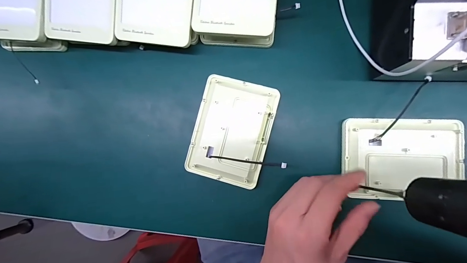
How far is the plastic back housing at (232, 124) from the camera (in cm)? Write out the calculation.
Opposite edges: (245, 81), (218, 180)
True size ≈ 13.7 cm
Apparent size = √((245 - 218)² + (180 - 81)²) = 103 px
Focal length ≈ 220 px
Distance = focal length × true size / apparent size = 220 × 13.7 / 103 = 29.3 cm
